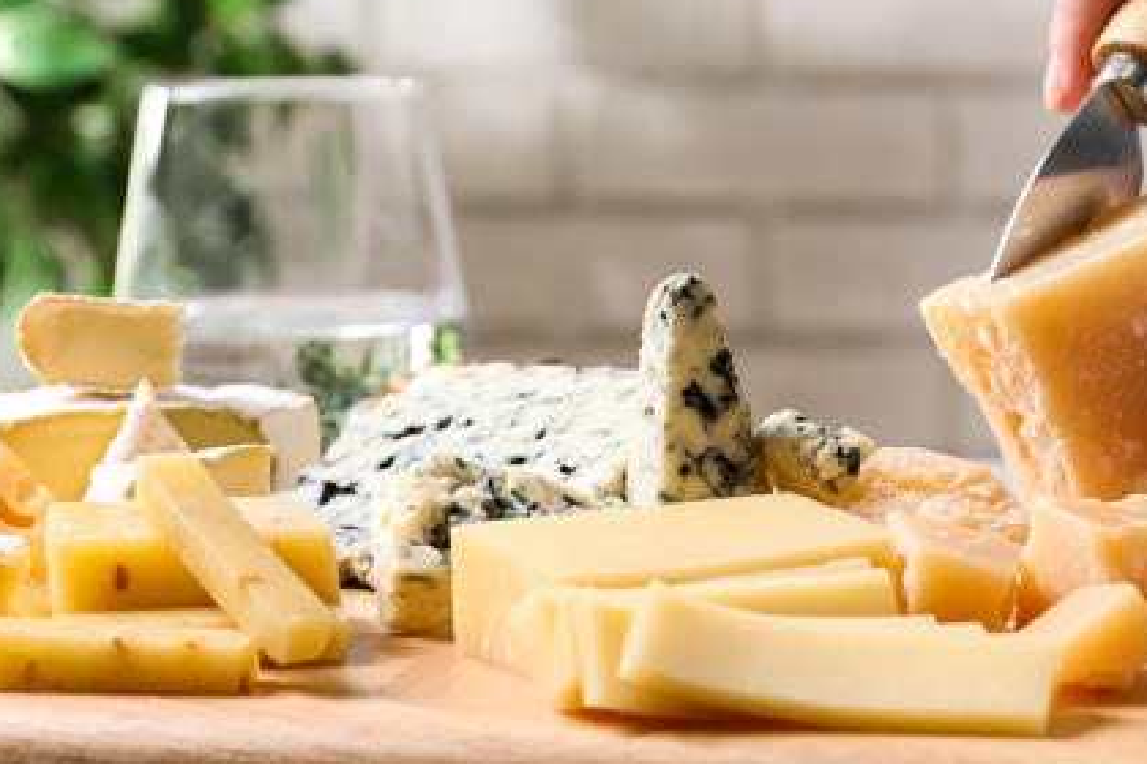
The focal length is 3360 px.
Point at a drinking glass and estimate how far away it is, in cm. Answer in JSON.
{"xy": [296, 233], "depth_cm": 81.8}
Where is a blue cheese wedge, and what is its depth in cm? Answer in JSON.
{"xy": [476, 435], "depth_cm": 72.5}
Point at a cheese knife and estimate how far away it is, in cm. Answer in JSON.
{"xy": [1137, 75], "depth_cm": 67.6}
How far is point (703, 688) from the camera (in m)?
0.542
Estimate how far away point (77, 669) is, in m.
0.572
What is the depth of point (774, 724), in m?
0.548
